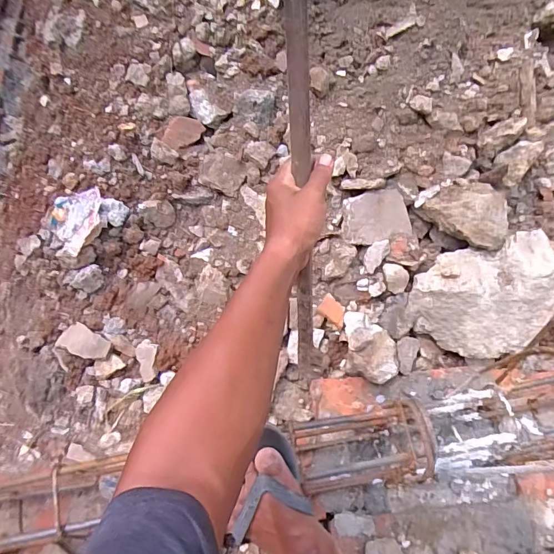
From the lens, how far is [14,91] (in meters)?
1.296

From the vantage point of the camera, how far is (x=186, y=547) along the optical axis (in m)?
0.237

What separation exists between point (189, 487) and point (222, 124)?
722 mm

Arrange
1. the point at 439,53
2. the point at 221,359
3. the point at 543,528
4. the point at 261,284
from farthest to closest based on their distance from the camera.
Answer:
the point at 439,53, the point at 543,528, the point at 261,284, the point at 221,359

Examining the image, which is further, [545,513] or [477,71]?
[477,71]

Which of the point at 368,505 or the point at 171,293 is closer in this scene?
the point at 368,505

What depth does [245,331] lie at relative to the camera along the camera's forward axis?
37.4 centimetres

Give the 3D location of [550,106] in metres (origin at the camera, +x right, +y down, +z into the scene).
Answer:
(0.537, -0.334, 0.836)

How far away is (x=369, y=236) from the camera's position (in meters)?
0.825

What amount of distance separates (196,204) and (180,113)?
18.0 cm

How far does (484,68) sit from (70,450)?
1.039 meters

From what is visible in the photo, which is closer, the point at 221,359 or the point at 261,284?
the point at 221,359

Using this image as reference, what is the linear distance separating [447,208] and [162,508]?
70.4 cm

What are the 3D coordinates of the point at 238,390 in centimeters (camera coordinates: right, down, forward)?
(-3.0, 9.1, 34.0)

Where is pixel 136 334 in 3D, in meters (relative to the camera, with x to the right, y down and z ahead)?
(-0.259, 0.106, 0.784)

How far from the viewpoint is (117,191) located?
807mm

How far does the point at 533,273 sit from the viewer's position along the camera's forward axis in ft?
2.420

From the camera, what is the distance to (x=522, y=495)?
27.53 inches

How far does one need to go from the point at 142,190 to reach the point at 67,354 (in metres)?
0.333

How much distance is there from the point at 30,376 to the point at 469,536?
0.767 meters

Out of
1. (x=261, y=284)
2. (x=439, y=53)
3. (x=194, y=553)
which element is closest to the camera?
(x=194, y=553)

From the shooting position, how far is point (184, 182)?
0.825 meters

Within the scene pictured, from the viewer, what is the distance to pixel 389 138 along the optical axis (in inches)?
31.61
